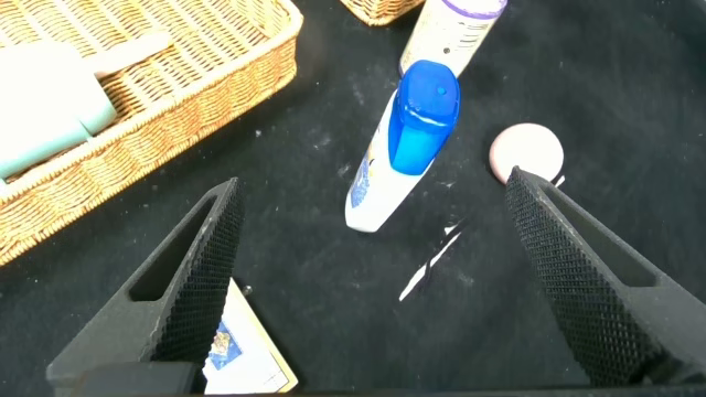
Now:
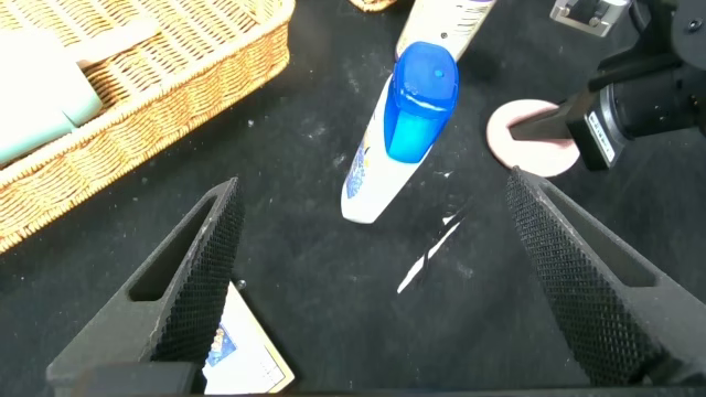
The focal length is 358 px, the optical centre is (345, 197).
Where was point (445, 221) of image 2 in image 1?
[446, 230]
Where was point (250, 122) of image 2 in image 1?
[258, 132]
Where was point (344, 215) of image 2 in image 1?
[348, 224]
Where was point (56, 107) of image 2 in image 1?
[73, 115]
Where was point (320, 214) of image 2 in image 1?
[325, 222]
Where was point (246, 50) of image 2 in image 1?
[255, 63]
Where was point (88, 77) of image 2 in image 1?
[104, 87]
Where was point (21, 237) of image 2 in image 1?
[36, 241]
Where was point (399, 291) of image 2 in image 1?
[401, 299]
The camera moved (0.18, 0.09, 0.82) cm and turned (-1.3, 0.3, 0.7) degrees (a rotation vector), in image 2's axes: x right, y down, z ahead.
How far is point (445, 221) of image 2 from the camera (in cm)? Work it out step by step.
Same point in image 1: (446, 230)
Lens distortion: small
Without the rotation = (446, 230) rotated by (1.3, -0.3, -0.7) degrees = (444, 221)
Parallax in x = 444 - 445 = -1 px, too small to triangulate
Depth ≈ 33.0 cm
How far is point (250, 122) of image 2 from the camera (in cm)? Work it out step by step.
Same point in image 1: (258, 132)
Lens distortion: small
Without the rotation = (258, 132) rotated by (1.3, -0.3, -0.7) degrees = (255, 125)
Parallax in x = 255 - 250 = 5 px, too small to triangulate
Depth ≈ 33.0 cm
